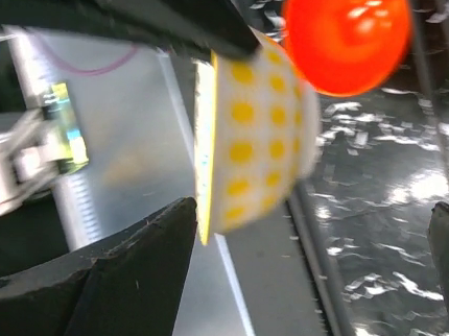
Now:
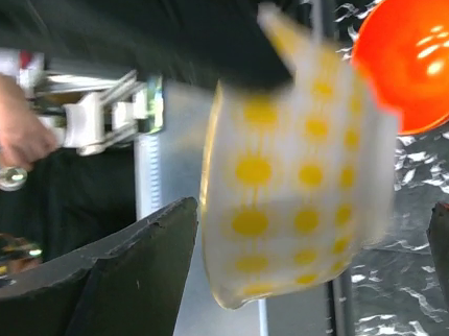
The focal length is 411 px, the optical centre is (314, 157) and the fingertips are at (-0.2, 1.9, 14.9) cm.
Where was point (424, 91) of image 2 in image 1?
[360, 52]
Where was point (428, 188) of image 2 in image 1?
[384, 145]
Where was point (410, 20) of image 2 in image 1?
out of view
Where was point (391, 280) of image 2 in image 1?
[368, 242]
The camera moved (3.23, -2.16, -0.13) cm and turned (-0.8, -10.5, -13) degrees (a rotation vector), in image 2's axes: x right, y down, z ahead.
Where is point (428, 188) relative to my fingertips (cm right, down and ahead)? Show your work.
In image 1: (384, 145)
Lens distortion: small
Without the rotation = (384, 145) rotated by (0.8, 10.5, 13) degrees = (466, 164)
Disparity in x = 466 − 428 = 38 px
Pixels from centre = 466 − 314 = 152 px
Depth = (focal length × move right − pixels from centre × move ahead) / disparity = (411 × 3.23 − 152 × (-0.13)) / 38 = (1327.53 − (-19.76)) / 38 = 1347.29 / 38 = 35.5 cm
Right of the camera = (x − centre x) × depth / focal length = (428 − 314) × 35.5 / 411 = 9.8 cm
Down from the camera = (y − centre y) × depth / focal length = (188 − 157) × 35.5 / 411 = 2.7 cm
From the fingertips = (right, down, depth) − fingertips = (9.8, 2.7, 35.5) − (-0.2, 1.9, 14.9) = (10.0, 0.8, 20.6) cm
Between the fingers? no
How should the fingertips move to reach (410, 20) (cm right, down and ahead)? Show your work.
In image 1: out of view, so can't triangulate
Estimated depth ≈ 32.6 cm
Right of the camera ≈ 7.7 cm
Down from the camera ≈ -11.0 cm
From the fingertips = (right, down, depth) − fingertips = (7.7, -11.0, 32.6) − (-0.2, 1.9, 14.9) = (7.9, -12.9, 17.7) cm
Between the fingers? no
